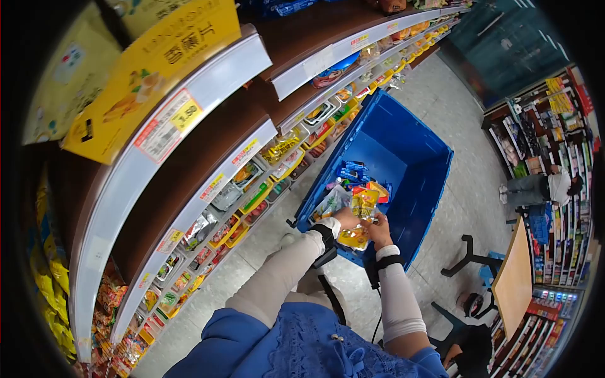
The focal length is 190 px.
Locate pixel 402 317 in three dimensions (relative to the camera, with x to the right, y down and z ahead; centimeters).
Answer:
(19.3, 25.9, 31.3)

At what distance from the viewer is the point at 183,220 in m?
0.306

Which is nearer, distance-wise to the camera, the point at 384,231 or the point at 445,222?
the point at 384,231

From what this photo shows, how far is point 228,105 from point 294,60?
18.7cm

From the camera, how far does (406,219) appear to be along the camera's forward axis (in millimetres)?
794

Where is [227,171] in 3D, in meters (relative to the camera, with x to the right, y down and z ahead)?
(-0.156, -0.045, 0.334)

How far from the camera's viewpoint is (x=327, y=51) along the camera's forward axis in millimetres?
260

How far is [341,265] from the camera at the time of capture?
1.254 meters

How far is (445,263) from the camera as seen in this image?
135.8 centimetres

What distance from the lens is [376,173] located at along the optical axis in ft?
2.867

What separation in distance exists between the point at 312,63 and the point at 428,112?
171.5cm

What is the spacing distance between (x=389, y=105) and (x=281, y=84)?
560 millimetres

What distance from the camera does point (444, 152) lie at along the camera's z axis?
655 mm

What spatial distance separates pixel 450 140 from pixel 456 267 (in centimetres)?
118.1

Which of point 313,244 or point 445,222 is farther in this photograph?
point 445,222

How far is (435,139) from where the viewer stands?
650 millimetres

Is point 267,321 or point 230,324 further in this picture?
point 267,321

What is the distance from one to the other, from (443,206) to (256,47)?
176.5 centimetres

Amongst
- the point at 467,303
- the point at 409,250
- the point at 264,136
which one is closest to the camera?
the point at 264,136

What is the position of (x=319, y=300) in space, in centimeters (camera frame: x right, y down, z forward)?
(2.1, 26.4, 43.4)

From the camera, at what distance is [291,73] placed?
0.248 metres

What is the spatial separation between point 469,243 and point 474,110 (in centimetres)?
154.9

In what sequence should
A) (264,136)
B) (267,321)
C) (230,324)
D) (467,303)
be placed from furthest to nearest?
1. (467,303)
2. (264,136)
3. (267,321)
4. (230,324)
